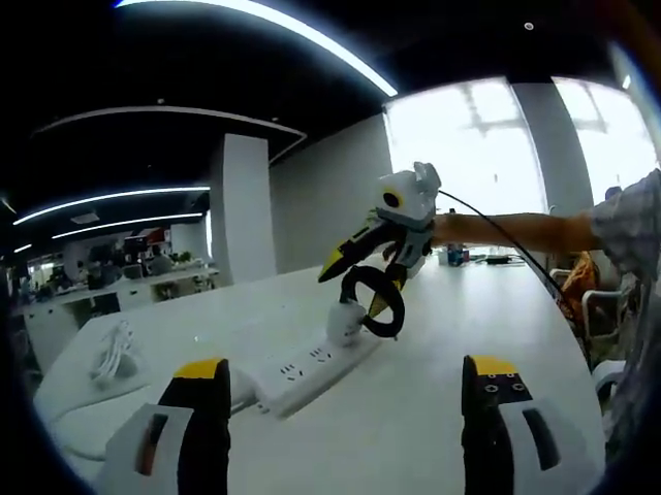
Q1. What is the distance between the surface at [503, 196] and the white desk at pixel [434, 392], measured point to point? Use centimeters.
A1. I get 227 cm.

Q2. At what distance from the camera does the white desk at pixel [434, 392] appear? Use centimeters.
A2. I'd estimate 17 cm.

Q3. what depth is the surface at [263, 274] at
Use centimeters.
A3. Approximately 293 cm.

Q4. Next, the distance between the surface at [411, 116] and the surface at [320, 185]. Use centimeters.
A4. Straight line: 166 cm.

